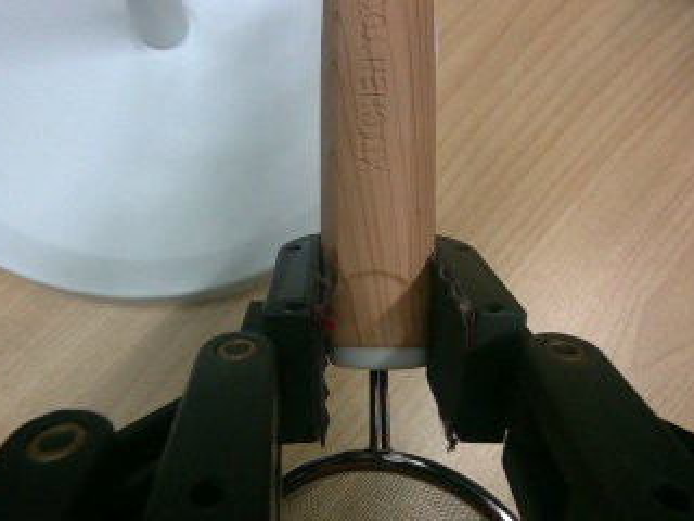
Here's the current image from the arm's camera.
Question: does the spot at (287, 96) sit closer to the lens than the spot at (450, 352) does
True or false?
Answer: False.

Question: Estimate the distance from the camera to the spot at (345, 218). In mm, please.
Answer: 96

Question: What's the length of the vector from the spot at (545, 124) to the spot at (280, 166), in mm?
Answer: 109

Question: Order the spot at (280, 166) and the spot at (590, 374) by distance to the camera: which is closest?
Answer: spot at (590, 374)

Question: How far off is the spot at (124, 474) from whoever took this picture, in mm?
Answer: 63

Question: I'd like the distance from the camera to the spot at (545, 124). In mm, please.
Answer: 194

